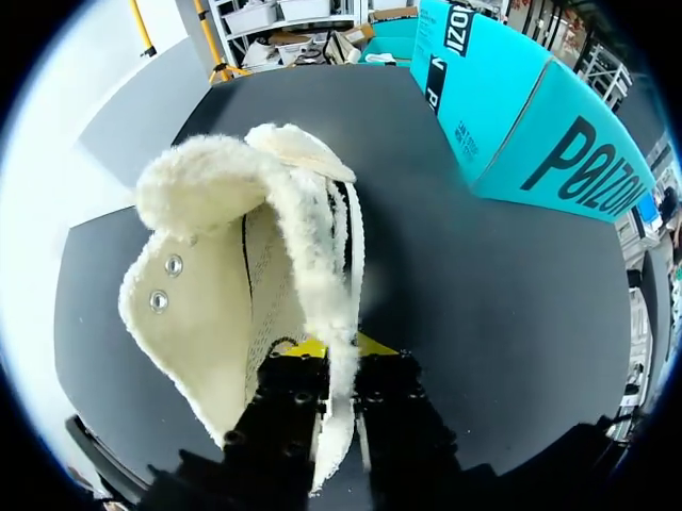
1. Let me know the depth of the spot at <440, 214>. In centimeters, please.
~17.9 centimeters
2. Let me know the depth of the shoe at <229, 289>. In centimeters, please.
~12.7 centimeters
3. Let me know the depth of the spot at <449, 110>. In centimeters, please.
~18.8 centimeters
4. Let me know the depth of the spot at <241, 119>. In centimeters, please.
~24.2 centimeters
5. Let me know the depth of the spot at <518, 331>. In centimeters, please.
~13.9 centimeters
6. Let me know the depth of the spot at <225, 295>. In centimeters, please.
~12.4 centimeters
